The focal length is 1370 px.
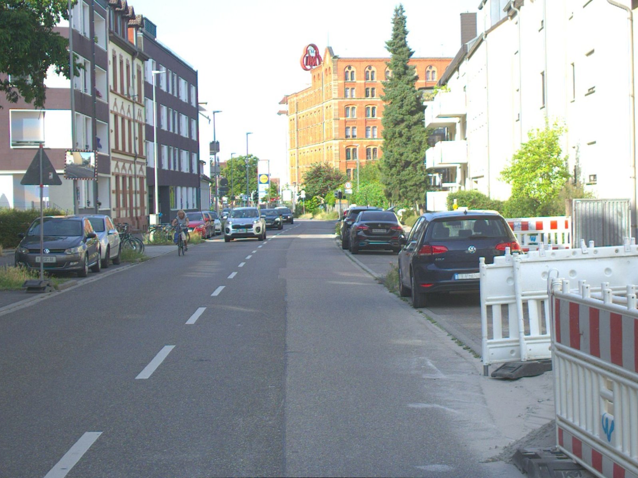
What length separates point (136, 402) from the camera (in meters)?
11.0

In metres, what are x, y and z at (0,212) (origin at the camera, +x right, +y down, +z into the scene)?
(-13.57, -1.10, 58.06)

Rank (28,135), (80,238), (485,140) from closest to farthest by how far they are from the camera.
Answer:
(80,238), (28,135), (485,140)

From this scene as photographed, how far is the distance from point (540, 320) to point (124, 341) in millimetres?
5678

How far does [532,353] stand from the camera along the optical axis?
1232 centimetres

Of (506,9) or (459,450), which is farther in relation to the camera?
(506,9)

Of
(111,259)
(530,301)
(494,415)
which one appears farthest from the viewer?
(111,259)

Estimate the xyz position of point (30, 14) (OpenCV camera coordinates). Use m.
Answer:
(-9.27, -7.16, 43.69)

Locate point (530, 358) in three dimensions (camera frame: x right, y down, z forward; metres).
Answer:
(1.93, 1.08, 12.47)

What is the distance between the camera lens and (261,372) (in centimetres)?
1281

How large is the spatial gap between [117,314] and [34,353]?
497cm

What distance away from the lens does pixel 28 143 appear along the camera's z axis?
2499 inches

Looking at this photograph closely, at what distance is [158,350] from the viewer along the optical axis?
586 inches

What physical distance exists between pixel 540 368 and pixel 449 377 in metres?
0.95

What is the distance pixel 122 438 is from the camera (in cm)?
917

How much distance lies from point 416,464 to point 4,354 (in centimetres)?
775

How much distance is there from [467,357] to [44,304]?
11013 millimetres

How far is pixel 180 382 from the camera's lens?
39.5 ft

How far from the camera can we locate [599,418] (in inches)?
286

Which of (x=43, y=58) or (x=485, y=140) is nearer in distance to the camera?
(x=43, y=58)

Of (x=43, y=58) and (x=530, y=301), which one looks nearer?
(x=530, y=301)

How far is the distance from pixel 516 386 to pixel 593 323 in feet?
15.3

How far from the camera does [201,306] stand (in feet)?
69.6
